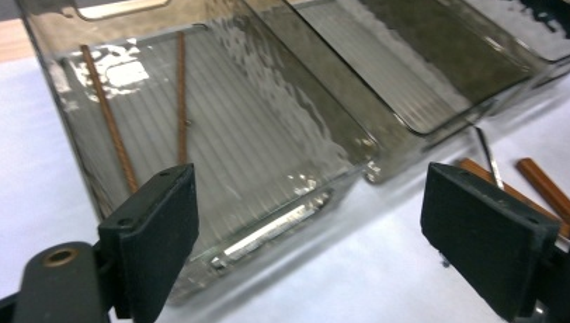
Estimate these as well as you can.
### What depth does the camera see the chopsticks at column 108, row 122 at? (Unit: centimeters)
It's roughly 25.0 centimeters from the lens.

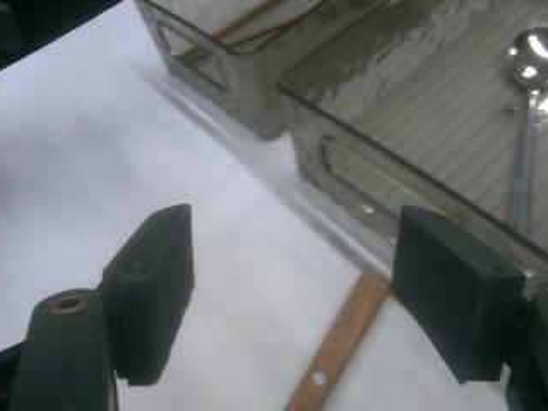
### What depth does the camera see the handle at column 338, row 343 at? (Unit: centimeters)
It's roughly 18.5 centimeters from the lens.

